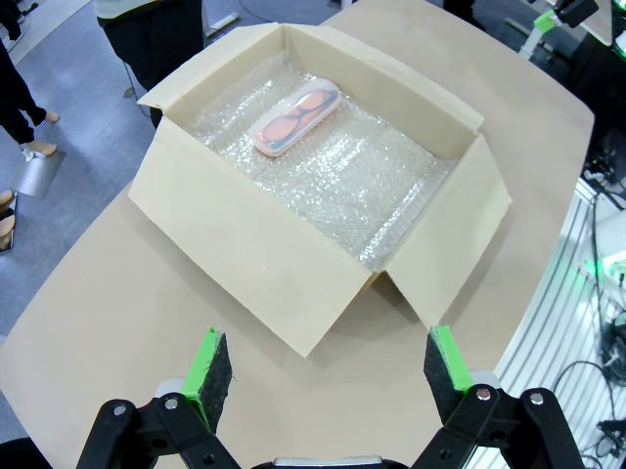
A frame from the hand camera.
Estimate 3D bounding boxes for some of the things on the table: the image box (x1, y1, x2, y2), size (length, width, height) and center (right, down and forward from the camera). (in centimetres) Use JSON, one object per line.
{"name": "open cardboard box", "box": [129, 24, 511, 357], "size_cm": [51.6, 42.3, 10.5], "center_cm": [0.4, -11.1, 46.9]}

